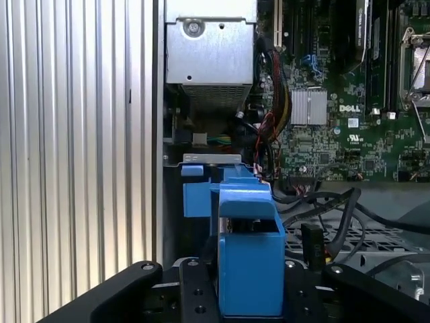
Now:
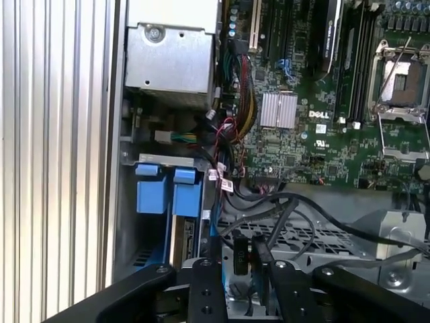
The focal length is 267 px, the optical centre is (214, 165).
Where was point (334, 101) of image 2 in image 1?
[364, 93]
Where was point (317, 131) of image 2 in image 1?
[349, 125]
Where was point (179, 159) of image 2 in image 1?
[225, 157]
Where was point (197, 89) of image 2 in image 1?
[241, 81]
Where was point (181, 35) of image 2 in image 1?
[221, 27]
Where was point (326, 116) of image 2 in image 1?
[358, 110]
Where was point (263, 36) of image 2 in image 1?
[286, 34]
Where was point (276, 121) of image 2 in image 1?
[307, 118]
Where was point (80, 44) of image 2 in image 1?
[101, 58]
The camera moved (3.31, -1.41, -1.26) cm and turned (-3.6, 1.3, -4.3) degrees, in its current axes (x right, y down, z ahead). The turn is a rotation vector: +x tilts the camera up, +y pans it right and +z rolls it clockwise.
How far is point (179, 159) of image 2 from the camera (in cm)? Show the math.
Match in image 1: (225, 157)
Lens distortion: small
With the camera's turn undone = (225, 157) rotated by (3.6, -1.3, 4.3) degrees = (220, 141)
Parallax in x = 220 - 179 = 41 px
Pixels from centre = 220 - 214 = 6 px
Depth = (focal length * move right - pixels from centre * move ahead) / parallax = (267 * 3.31 - 6 * (-1.26)) / 41 = (883.77 - (-7.56)) / 41 = 891.33 / 41 = 21.7 cm
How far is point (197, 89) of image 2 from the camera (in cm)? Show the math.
Match in image 1: (241, 81)
Lens distortion: small
With the camera's turn undone = (241, 81) rotated by (3.6, -1.3, 4.3) degrees = (242, 65)
Parallax in x = 242 - 197 = 45 px
Pixels from centre = 242 - 214 = 28 px
Depth = (focal length * move right - pixels from centre * move ahead) / parallax = (267 * 3.31 - 28 * (-1.26)) / 45 = (883.77 - (-35.28)) / 45 = 919.05 / 45 = 20.4 cm
